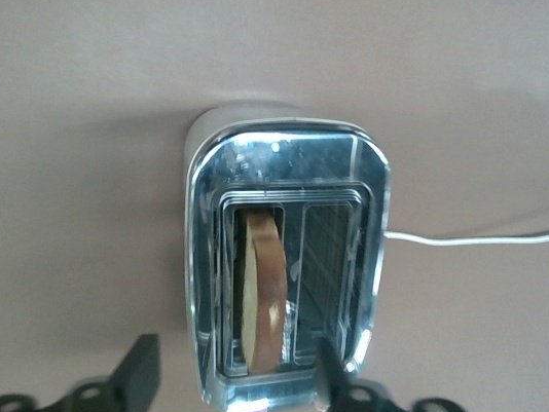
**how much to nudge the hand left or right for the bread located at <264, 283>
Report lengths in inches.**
right: 0.4 inches

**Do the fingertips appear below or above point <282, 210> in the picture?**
below

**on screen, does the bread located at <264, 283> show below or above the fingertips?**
above

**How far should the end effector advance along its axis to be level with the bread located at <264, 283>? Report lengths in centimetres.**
about 9.0 centimetres

